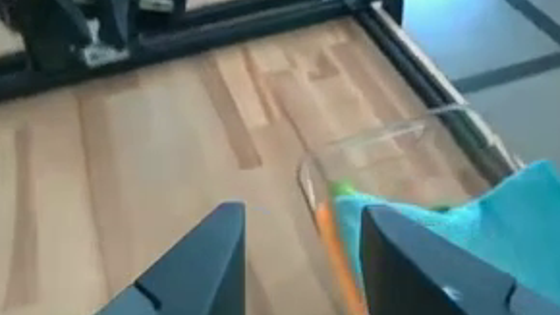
Guess how far the surface at <215, 159> is from the lens.
Approx. 62.5 centimetres

The surface at <319, 267> closer than 28 centimetres to the lens? Answer yes or no.
No

what is distance of the surface at <553, 70> to the camera
Approx. 201.8 centimetres

The surface at <103, 41> closer than the surface at <336, 33>? Answer yes or no.
Yes

Where along the depth axis is the surface at <315, 82>, counting from the camera?
Approx. 70.4 centimetres

